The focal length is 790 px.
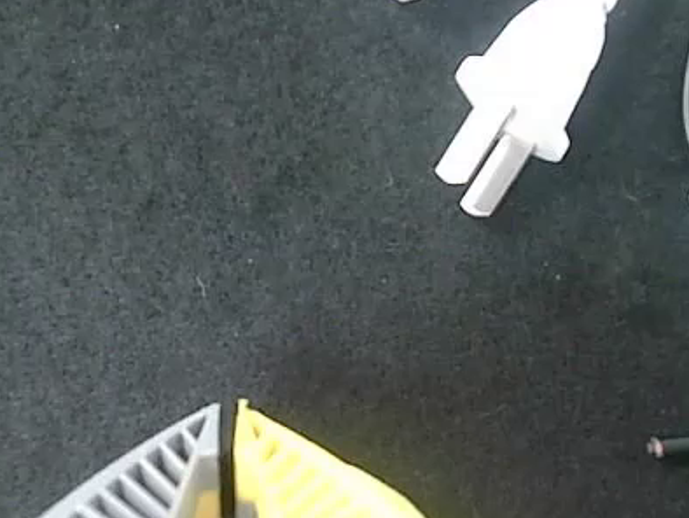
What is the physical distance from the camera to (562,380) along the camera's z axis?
140 millimetres

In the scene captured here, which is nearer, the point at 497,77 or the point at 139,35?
the point at 497,77

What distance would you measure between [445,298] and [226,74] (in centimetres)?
6.0

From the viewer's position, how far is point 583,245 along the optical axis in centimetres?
14.5

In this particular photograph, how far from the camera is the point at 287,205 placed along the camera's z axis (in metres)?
0.149

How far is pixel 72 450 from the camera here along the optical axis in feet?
0.460

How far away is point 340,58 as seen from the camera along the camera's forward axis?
154 mm

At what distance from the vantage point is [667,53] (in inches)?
5.98

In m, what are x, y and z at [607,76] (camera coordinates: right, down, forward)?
(0.047, -0.033, 0.151)

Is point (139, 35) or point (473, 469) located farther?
point (139, 35)

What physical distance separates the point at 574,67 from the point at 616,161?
21 millimetres

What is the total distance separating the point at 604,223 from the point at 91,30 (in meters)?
0.104

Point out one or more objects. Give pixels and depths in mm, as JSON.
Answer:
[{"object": "two-prong plug", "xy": [541, 62], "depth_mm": 136}]

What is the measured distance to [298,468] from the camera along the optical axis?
11.0 centimetres

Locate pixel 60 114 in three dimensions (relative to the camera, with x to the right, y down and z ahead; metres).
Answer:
(-0.056, -0.029, 0.155)

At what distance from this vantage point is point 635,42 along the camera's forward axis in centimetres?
15.3
